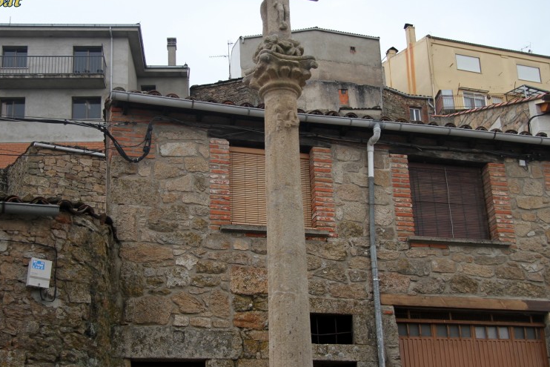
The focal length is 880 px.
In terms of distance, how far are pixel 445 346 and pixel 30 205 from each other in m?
5.20

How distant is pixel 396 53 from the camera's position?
33.3 m

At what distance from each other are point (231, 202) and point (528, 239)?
13.1 ft

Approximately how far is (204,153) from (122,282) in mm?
1973

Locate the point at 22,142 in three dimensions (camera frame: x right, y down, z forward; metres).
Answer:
(-7.90, -1.27, 27.97)

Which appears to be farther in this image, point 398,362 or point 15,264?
point 398,362

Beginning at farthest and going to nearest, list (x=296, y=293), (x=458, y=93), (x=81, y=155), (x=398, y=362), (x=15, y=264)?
(x=458, y=93)
(x=81, y=155)
(x=398, y=362)
(x=15, y=264)
(x=296, y=293)

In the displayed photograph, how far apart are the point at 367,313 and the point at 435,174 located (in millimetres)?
2454

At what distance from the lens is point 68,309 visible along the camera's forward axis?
342 inches

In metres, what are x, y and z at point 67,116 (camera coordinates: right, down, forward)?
(-7.01, -2.25, 30.10)

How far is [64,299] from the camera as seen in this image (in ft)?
28.5

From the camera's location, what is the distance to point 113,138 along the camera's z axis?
1055 centimetres

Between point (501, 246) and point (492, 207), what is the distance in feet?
1.91

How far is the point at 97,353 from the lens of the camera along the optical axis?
886cm

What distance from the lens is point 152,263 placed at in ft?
33.0

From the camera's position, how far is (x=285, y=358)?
21.0 feet

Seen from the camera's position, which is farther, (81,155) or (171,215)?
(81,155)

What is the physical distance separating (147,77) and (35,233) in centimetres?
2465

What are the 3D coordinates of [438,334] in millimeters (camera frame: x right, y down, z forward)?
(2009, 1849, 10767)

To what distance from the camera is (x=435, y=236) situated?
1149 centimetres

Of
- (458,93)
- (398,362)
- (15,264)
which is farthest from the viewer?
(458,93)

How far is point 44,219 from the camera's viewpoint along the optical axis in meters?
8.96

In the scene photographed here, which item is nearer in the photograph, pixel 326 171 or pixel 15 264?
pixel 15 264
